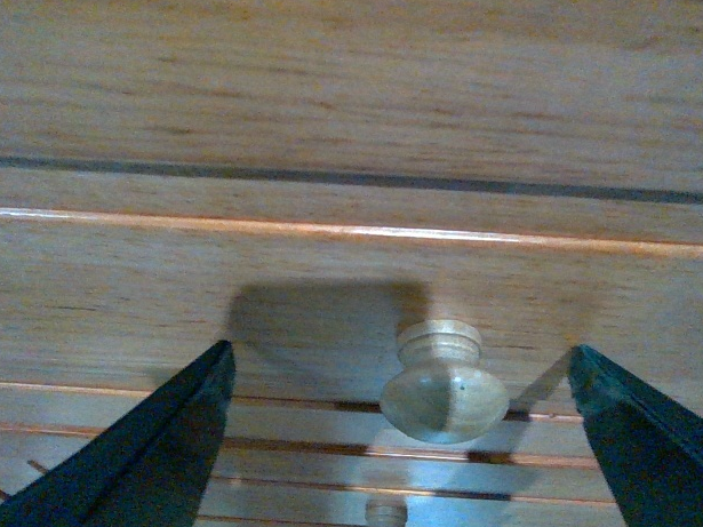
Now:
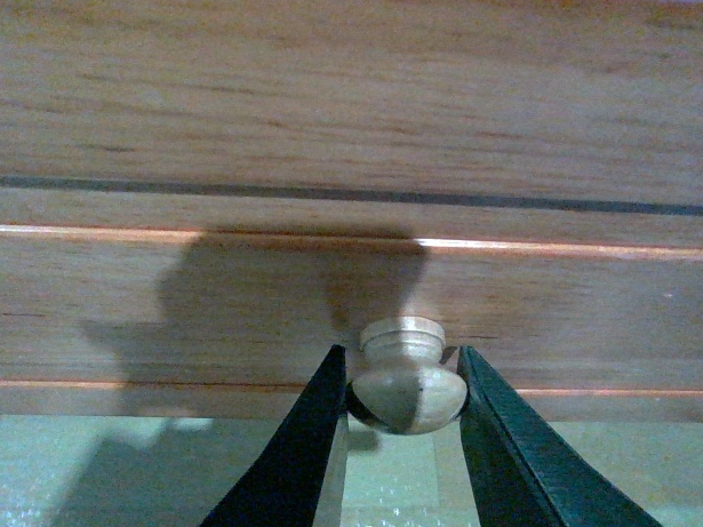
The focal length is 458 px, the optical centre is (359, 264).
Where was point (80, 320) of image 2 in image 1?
moved
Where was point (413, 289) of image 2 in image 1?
moved
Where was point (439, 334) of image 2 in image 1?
moved
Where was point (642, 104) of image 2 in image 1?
moved
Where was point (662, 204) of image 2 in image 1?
moved
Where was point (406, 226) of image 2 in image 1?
moved
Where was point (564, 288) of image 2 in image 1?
moved
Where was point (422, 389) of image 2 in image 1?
moved
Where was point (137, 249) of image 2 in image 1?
moved
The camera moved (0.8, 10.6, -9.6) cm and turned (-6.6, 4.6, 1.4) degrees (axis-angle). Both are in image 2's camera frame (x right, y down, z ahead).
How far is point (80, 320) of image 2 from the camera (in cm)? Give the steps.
Match in image 1: it moved, so can't triangulate
Estimated depth ≈ 9.5 cm
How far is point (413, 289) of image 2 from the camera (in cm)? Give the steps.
Match in image 1: it moved, so can't triangulate
Estimated depth ≈ 8.6 cm
